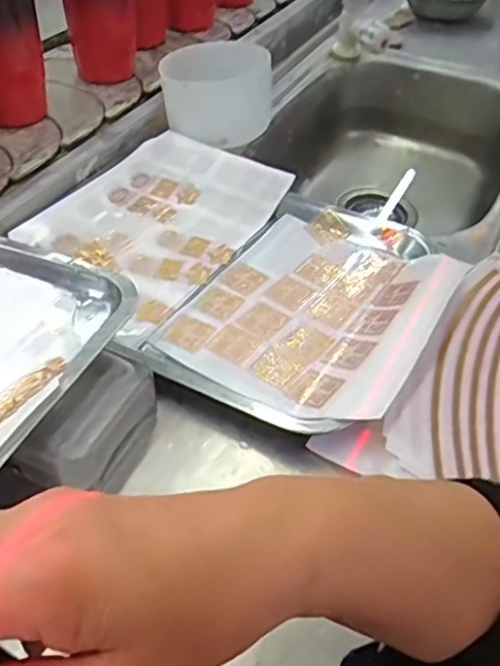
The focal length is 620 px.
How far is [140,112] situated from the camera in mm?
701

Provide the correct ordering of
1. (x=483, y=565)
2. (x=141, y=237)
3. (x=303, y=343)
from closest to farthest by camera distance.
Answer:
(x=483, y=565) < (x=303, y=343) < (x=141, y=237)

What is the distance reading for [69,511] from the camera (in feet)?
0.617

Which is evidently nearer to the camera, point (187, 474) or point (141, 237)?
point (187, 474)

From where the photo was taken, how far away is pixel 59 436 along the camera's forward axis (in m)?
0.380

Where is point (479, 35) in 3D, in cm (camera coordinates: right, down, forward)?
(40.5, -52.6, 109.4)

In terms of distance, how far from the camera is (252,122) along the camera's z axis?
0.689 meters

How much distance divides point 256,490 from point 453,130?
91.2 centimetres

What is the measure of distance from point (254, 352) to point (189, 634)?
12.54 inches

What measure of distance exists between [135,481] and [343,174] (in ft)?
2.221

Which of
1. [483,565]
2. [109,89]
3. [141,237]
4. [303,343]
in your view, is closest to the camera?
[483,565]

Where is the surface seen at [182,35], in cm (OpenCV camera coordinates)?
(-10.1, -44.2, 90.6)

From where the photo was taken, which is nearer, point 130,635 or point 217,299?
point 130,635

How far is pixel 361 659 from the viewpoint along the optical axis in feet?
0.918

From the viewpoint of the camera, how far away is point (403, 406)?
0.441m

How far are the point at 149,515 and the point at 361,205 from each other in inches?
29.36

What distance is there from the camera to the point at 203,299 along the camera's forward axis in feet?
1.731

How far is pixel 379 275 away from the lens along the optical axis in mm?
571

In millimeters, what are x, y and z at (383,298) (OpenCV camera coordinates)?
(115, -30, 535)

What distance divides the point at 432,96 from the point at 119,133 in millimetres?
548

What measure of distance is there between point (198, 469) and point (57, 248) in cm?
26.5

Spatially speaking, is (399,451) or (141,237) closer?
(399,451)

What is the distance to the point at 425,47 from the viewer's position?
104.5cm
